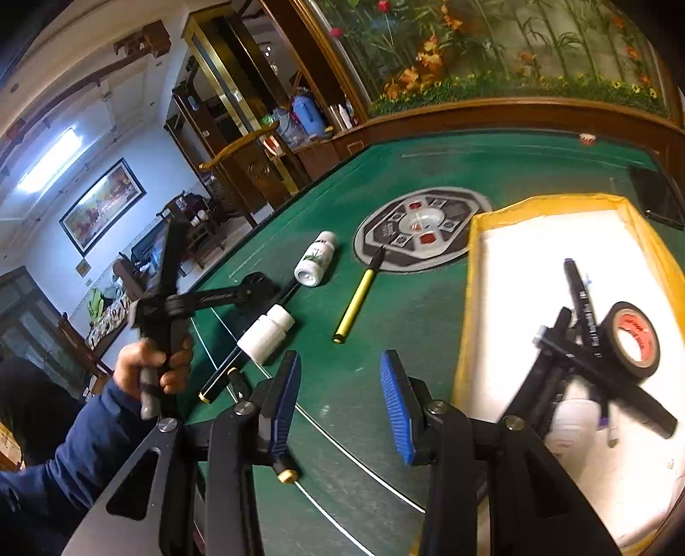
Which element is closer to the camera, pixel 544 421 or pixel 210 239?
pixel 544 421

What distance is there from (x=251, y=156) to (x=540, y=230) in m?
1.263

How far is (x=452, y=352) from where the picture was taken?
18.2 cm

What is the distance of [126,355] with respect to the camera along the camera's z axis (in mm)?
201

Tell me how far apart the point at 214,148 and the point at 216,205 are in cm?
102.3

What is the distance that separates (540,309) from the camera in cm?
16.1

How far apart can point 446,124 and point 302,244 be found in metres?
1.129

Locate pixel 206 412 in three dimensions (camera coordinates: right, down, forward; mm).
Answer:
(-150, 138, 243)

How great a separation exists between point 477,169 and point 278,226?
41.4 cm

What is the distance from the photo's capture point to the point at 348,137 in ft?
4.778

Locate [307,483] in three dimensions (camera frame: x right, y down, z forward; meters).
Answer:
(-0.025, 0.141, 0.151)

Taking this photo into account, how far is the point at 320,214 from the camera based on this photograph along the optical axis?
1.605 ft

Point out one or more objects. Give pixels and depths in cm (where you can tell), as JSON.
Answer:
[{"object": "tape roll", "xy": [634, 340]}, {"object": "round control panel", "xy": [422, 229], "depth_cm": 30.9}, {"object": "thin black pen", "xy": [223, 372], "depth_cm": 26.4}, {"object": "white bottle", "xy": [266, 334], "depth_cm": 25.2}, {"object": "yellow pen", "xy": [353, 306], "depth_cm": 25.7}, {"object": "yellow-rimmed tray", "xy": [473, 265], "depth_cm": 18.7}]

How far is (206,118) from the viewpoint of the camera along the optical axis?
9.469 ft

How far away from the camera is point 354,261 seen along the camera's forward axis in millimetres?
324

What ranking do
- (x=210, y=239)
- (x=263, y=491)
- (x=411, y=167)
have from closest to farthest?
(x=263, y=491) < (x=411, y=167) < (x=210, y=239)

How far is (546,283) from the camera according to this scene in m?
0.169

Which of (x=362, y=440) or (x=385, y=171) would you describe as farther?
(x=385, y=171)
